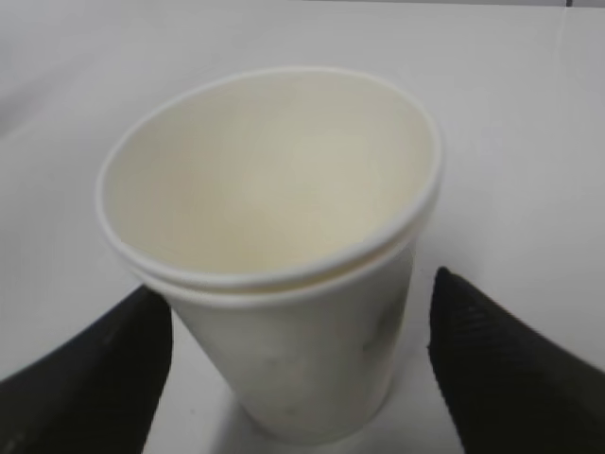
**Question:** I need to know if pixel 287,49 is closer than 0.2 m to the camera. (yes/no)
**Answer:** No.

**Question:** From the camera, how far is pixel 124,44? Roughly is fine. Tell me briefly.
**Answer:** Estimated at 0.41 m.

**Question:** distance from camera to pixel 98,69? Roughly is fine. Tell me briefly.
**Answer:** 0.38 m, roughly.

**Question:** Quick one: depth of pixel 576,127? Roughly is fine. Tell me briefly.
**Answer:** Around 0.23 m.

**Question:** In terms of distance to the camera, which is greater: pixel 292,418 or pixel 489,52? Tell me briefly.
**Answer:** pixel 489,52

